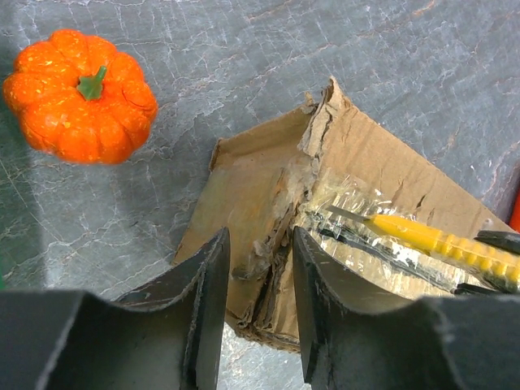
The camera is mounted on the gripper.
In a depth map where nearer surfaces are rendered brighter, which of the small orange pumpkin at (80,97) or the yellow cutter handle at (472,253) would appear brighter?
The yellow cutter handle

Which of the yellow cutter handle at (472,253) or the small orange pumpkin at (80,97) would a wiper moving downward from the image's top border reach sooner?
The small orange pumpkin

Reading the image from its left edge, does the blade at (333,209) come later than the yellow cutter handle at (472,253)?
No

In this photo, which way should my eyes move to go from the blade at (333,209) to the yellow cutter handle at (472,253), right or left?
Right

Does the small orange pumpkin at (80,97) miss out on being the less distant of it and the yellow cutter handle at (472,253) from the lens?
Yes

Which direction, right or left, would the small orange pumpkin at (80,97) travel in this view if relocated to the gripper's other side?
Right

